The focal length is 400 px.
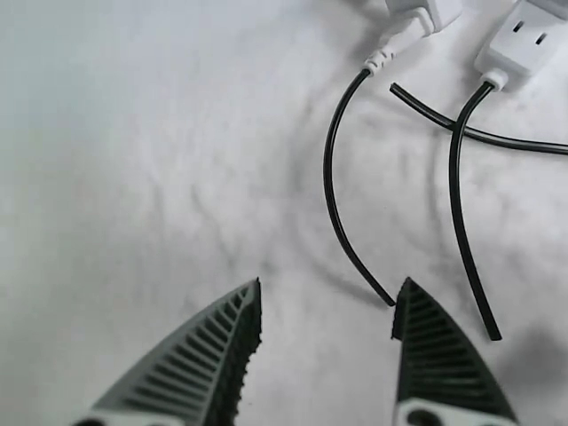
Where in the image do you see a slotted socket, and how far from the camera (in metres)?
(524,40), 0.191 metres

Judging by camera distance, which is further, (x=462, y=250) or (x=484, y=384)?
(x=462, y=250)

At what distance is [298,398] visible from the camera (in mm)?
187

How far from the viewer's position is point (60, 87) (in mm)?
238

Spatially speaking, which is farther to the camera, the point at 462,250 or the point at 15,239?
the point at 15,239

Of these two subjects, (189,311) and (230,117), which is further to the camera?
(230,117)

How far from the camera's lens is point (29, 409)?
20.0 centimetres

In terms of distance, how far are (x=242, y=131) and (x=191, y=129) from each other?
0.096ft

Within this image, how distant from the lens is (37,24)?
0.25m

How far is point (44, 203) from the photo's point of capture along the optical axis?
22.3cm

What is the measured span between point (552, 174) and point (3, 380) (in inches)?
11.58

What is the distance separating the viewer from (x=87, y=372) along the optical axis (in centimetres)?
20.0

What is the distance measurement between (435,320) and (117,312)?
162 mm

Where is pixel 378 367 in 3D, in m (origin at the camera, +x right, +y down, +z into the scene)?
(0.043, 0.072, 0.186)

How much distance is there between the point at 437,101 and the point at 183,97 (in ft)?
0.46

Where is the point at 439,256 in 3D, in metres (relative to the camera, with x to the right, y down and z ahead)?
(0.075, 0.021, 0.194)

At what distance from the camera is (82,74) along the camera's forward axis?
238 millimetres

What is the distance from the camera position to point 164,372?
8.7 cm
